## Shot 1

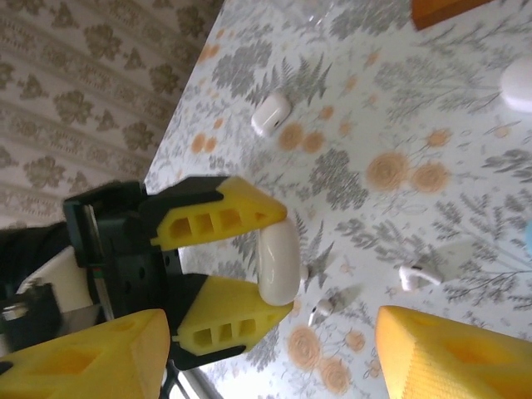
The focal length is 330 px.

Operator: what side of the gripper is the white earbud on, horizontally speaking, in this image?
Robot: right
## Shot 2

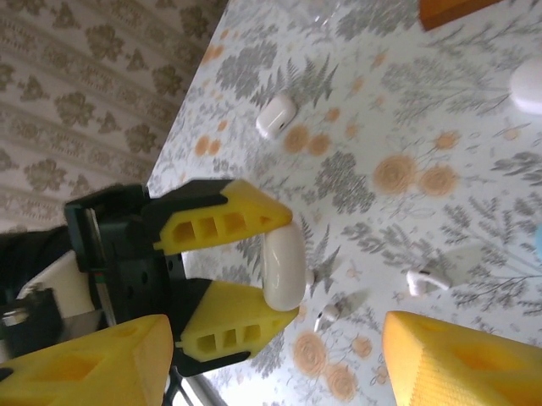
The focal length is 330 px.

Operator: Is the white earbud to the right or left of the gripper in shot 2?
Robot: right
